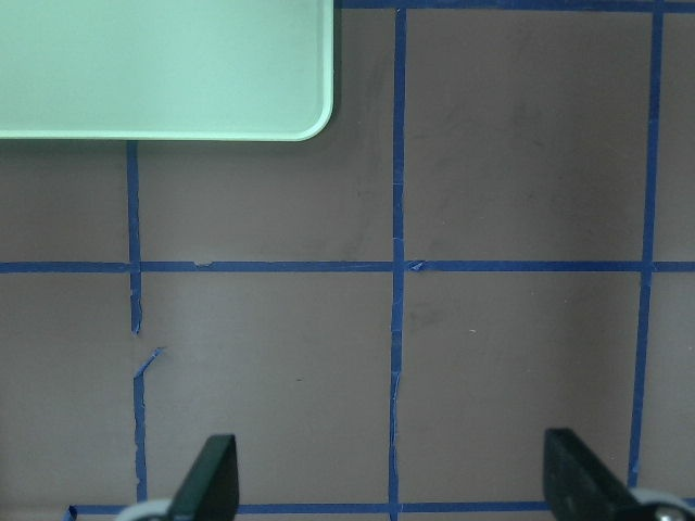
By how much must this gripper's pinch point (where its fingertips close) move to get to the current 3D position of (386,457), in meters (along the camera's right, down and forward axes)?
(0.023, 0.130, 0.323)

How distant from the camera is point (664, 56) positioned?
452 mm

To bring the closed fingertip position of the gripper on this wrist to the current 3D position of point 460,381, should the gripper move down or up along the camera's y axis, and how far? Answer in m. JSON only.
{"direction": "down", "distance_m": 0.055}

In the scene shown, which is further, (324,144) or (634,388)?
(634,388)

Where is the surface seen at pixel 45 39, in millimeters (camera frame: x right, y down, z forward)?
(-263, -193, 434)

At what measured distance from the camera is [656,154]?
0.46 meters

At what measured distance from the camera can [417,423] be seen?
48.1 cm

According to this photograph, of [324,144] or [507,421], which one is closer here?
[324,144]

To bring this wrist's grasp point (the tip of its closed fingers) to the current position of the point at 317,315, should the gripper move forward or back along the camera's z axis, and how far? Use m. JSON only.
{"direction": "forward", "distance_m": 0.307}

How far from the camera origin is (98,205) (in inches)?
17.80

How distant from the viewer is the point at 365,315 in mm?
469

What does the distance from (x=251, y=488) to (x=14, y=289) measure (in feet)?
0.94

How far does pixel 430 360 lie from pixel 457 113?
22.9 centimetres

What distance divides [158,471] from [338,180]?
323 mm

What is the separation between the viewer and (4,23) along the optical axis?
0.43 metres

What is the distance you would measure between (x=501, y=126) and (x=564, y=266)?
5.60 inches

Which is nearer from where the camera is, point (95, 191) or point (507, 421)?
point (95, 191)

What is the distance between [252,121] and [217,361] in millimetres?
223

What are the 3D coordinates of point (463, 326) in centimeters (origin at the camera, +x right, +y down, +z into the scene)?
(10.7, 6.0, 47.3)

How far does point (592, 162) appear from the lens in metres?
0.46

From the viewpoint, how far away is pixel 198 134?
0.44 meters

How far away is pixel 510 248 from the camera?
46.6 cm

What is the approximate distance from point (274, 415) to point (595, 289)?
325 mm

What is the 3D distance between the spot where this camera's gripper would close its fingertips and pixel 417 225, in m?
0.32

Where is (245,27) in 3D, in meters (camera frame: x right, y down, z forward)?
(-0.090, -0.205, 0.440)
